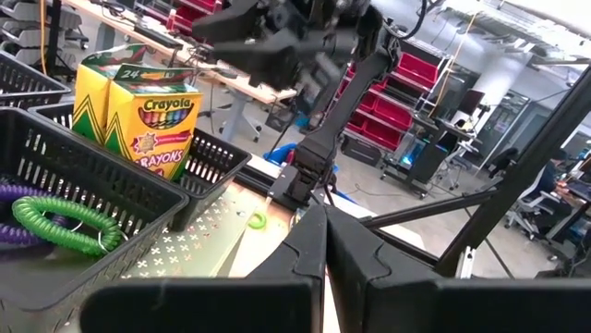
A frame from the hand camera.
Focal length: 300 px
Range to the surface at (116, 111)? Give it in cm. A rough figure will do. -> 24
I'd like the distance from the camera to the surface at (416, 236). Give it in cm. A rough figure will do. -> 80
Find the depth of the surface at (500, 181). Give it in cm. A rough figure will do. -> 56
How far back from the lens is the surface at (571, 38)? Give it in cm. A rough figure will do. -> 390
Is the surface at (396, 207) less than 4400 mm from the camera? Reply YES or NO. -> YES
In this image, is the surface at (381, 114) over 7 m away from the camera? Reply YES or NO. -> NO
